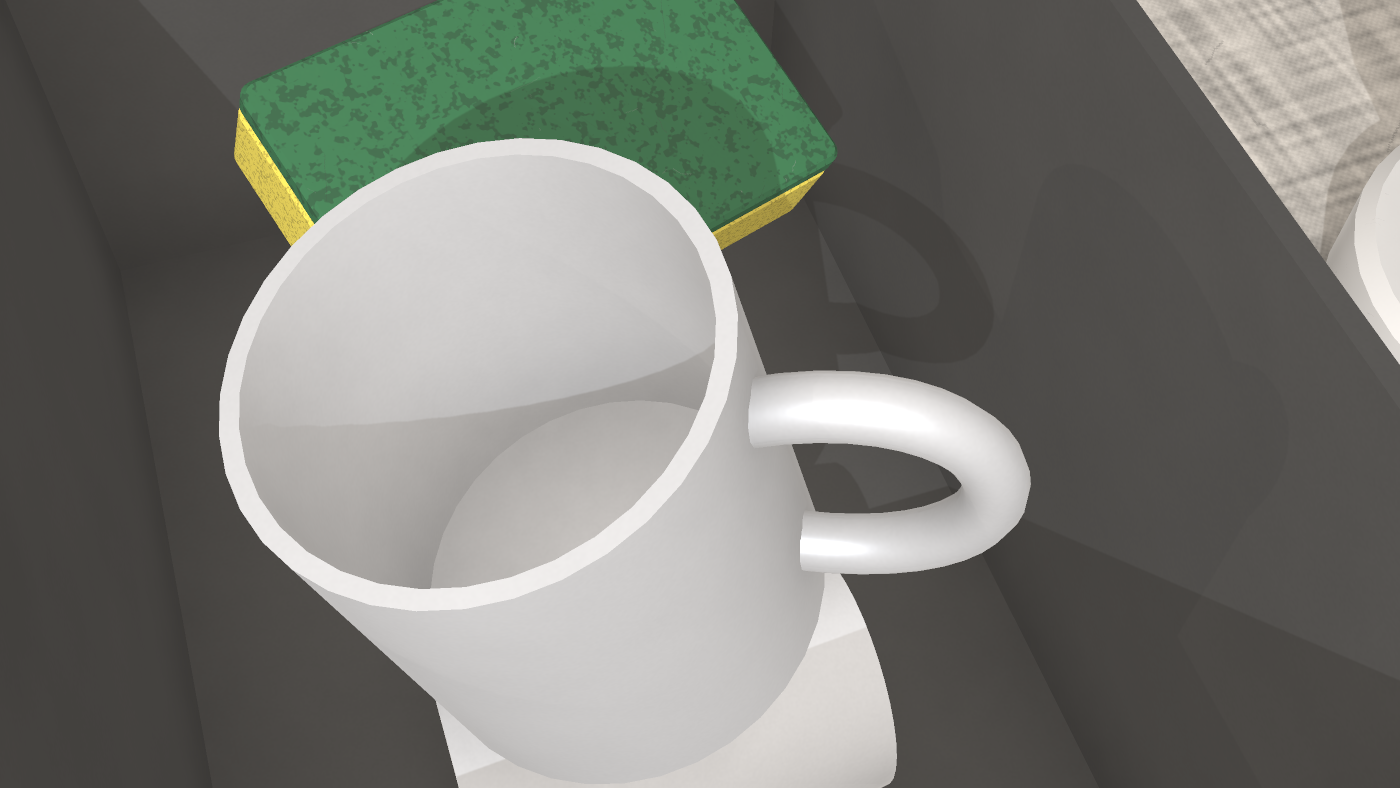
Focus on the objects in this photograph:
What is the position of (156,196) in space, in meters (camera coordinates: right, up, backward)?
(-0.145, 0.053, -0.431)

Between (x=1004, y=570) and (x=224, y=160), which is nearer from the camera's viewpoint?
(x=1004, y=570)

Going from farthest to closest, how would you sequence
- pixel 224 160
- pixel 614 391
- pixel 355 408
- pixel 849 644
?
pixel 224 160, pixel 849 644, pixel 614 391, pixel 355 408

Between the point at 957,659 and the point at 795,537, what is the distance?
0.146 metres

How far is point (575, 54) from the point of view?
335mm

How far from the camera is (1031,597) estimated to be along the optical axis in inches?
14.94

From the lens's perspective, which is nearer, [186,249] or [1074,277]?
[1074,277]

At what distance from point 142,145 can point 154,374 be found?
0.060m

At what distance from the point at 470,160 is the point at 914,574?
200 millimetres

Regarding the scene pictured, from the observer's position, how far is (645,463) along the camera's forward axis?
11.63 inches

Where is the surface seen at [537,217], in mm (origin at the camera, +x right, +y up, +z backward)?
(-25, 27, -251)

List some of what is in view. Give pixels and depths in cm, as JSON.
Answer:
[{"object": "mug", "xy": [536, 421], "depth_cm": 30.2}]

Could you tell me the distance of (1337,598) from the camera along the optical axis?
0.837 ft

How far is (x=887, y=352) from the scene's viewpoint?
0.434m

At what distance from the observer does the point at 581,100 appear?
1.088ft

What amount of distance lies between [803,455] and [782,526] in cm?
17.4

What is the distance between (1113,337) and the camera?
1.003 feet

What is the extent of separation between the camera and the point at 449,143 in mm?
319
